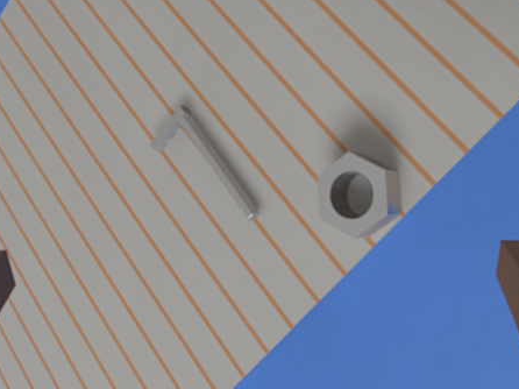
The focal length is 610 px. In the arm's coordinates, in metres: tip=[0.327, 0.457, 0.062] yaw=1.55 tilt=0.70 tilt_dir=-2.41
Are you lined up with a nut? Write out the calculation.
Nut: at (338, 198)
Spot straight below the gripper: (427, 233)
Gap right in the image ≈ -0.030 m
Gap up in the image ≈ 0.013 m
Image right, in the arm's axes = (cos(yaw), sin(yaw)) = (cos(1.55), sin(1.55)) = (0.021, 1.000)
Image up, in the arm's axes = (-sin(yaw), cos(yaw)) = (-1.000, 0.021)
Move = gap right × image right + gap up × image up = -0.030 × (0.021, 1.000) + 0.013 × (-1.000, 0.021) = (-0.014, -0.030) m
Target = tip + move = (0.327, 0.457) + (-0.014, -0.030) = (0.313, 0.427) m
Length of the move = √((-0.014)² + (-0.030)²) = 0.033 m
Lined up (within 0.02 m)? 0.033 ≥ 0.02, so no
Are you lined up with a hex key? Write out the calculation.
Hex key: at (208, 155)
Spot straight below the gripper: (427, 233)
Gap right in the image ≈ -0.091 m
Gap up in the image ≈ 0.031 m
Image right, in the arm's axes = (cos(yaw), sin(yaw)) = (cos(1.55), sin(1.55)) = (0.021, 1.000)
Image up, in the arm's axes = (-sin(yaw), cos(yaw)) = (-1.000, 0.021)
Move = gap right × image right + gap up × image up = -0.091 × (0.021, 1.000) + 0.031 × (-1.000, 0.021) = (-0.033, -0.090) m
Target = tip + move = (0.327, 0.457) + (-0.033, -0.090) = (0.294, 0.367) m
Length of the move = √((-0.033)² + (-0.090)²) = 0.096 m
Lined up (within 0.02 m)? 0.096 ≥ 0.02, so no
